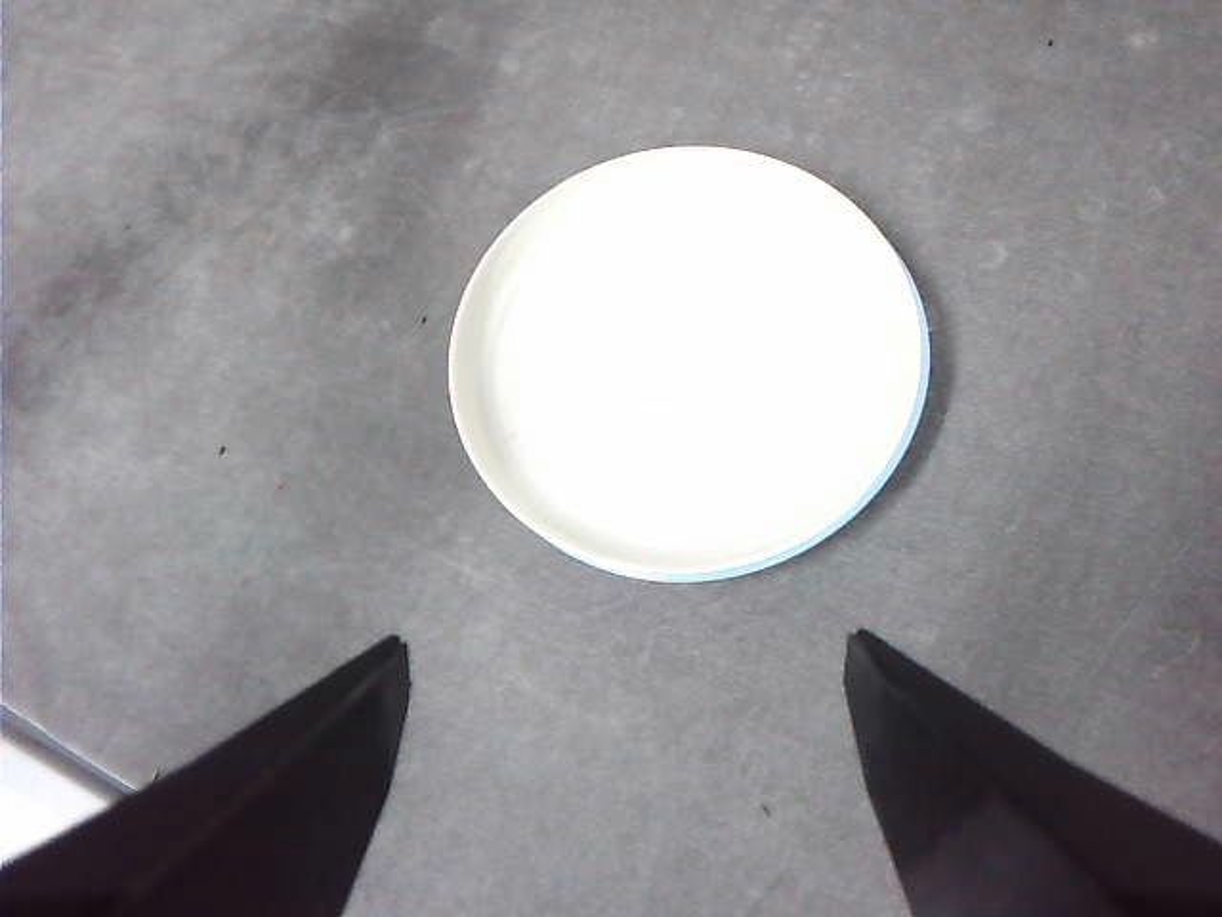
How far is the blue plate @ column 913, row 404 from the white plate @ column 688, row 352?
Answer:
4.1 in.
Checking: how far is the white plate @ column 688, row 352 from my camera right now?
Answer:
15.6 in.
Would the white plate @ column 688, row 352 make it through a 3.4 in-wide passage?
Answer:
No.
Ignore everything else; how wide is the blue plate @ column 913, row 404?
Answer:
8.0 in.
